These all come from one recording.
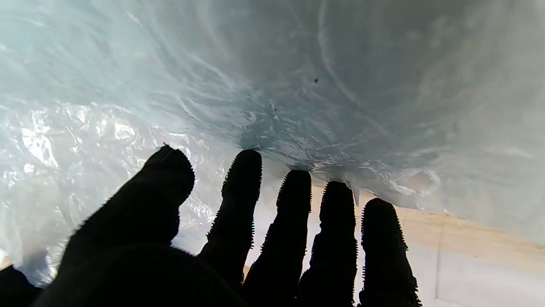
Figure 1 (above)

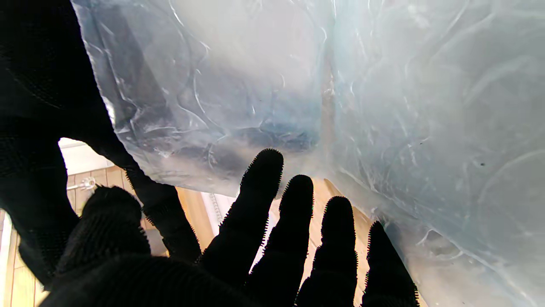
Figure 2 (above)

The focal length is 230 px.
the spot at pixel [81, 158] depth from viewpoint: 494 mm
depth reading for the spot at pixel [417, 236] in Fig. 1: 276 mm
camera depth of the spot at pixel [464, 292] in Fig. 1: 322 mm
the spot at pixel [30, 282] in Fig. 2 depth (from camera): 356 mm
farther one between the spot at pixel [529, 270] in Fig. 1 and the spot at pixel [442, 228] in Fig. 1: the spot at pixel [529, 270] in Fig. 1
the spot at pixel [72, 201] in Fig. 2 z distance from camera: 442 mm
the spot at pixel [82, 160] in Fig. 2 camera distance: 492 mm
